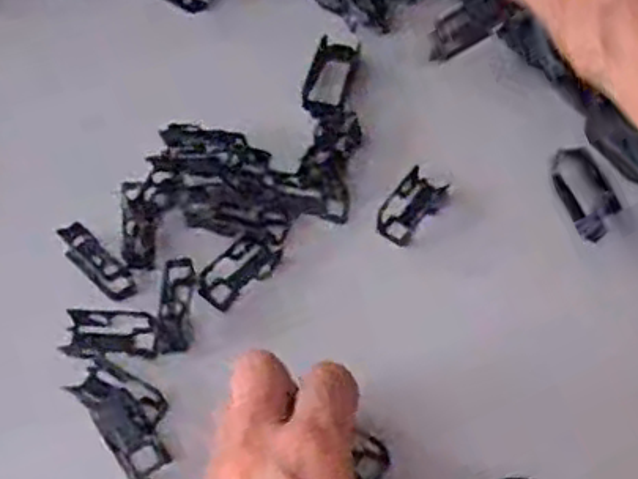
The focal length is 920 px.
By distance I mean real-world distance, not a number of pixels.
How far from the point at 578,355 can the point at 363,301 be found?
0.10 m

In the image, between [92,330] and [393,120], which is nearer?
[92,330]

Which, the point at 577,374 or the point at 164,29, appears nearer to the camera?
the point at 577,374

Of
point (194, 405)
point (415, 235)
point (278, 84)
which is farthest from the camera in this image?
point (278, 84)

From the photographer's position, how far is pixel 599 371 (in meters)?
0.40

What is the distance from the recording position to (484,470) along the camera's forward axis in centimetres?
39.2

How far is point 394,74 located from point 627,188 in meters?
0.14

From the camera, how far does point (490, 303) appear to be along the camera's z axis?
422 millimetres

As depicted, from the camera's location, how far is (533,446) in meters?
0.40

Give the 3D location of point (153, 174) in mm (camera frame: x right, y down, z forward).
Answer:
(-78, -31, 442)

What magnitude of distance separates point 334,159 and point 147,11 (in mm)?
148

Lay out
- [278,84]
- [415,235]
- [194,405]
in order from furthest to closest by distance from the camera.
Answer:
[278,84], [415,235], [194,405]

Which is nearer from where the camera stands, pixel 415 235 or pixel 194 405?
pixel 194 405

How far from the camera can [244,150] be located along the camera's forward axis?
452 mm

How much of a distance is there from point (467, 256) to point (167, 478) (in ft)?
0.55

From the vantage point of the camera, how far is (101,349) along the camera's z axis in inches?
16.06

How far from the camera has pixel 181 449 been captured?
37.8cm

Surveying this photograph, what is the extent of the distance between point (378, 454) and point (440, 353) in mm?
64

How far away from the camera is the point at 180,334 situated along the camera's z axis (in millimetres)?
410

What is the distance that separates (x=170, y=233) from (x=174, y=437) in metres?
0.10

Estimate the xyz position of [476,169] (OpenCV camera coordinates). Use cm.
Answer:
(7.8, -3.5, 44.8)

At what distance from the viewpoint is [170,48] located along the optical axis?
50.1 centimetres

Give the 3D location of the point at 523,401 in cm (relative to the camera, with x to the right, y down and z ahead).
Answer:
(9.2, 7.2, 40.4)
